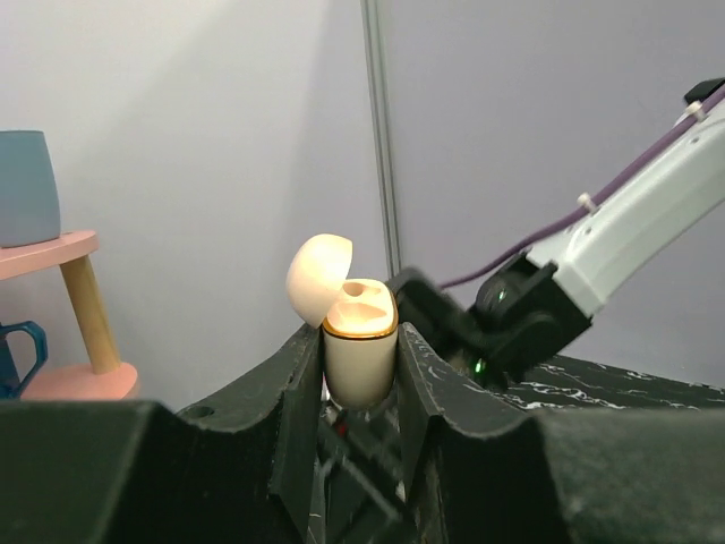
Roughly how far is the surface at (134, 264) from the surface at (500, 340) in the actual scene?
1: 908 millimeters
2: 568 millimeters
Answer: 2: 568 millimeters
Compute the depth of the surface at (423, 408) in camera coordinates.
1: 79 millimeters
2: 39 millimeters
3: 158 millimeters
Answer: 1: 79 millimeters
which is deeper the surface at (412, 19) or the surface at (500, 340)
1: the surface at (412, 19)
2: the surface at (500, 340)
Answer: 1: the surface at (412, 19)
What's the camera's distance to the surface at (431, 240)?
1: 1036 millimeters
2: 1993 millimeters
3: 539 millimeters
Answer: 1: 1036 millimeters
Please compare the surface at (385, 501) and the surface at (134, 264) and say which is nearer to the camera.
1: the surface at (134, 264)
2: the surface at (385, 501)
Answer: 2: the surface at (385, 501)
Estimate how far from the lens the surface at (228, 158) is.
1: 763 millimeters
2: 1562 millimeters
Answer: 1: 763 millimeters
